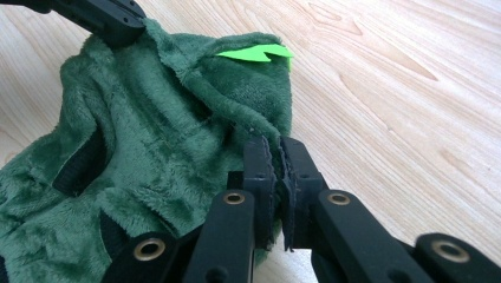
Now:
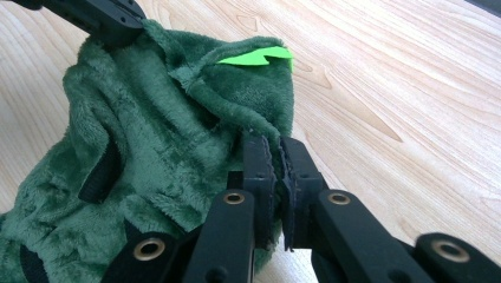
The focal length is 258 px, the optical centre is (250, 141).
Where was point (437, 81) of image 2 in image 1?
[469, 25]
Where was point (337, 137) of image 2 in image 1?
[371, 77]
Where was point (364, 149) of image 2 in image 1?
[399, 87]
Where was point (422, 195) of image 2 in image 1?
[461, 127]
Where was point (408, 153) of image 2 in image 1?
[444, 90]
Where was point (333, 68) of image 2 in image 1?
[362, 17]
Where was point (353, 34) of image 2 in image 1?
out of view
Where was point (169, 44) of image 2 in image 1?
moved
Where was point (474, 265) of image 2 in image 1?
on the gripper
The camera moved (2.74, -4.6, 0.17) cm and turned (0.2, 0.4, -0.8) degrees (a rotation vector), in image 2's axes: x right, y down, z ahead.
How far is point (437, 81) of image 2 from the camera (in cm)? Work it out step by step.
In image 1: (469, 25)
Lens distortion: small
Without the rotation = (469, 25) rotated by (-0.2, -0.4, 0.8) degrees = (467, 30)
Disparity in y = 30 - 81 = -51 px
Pixels from centre = 30 - 141 = -111 px
Depth = (focal length * move down - pixels from centre * move ahead) / disparity = (258 * (-4.6) - (-111) * 0.17) / (-51) = (-1186.8 - (-18.87)) / (-51) = -1167.93 / (-51) = 22.9 cm
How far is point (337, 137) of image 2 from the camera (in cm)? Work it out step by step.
In image 1: (371, 77)
Lens distortion: small
Without the rotation = (371, 77) rotated by (-0.2, -0.4, 0.8) degrees = (370, 80)
Disparity in y = 80 - 137 = -57 px
Pixels from centre = 80 - 141 = -61 px
Depth = (focal length * move down - pixels from centre * move ahead) / disparity = (258 * (-4.6) - (-61) * 0.17) / (-57) = (-1186.8 - (-10.37)) / (-57) = -1176.43 / (-57) = 20.6 cm
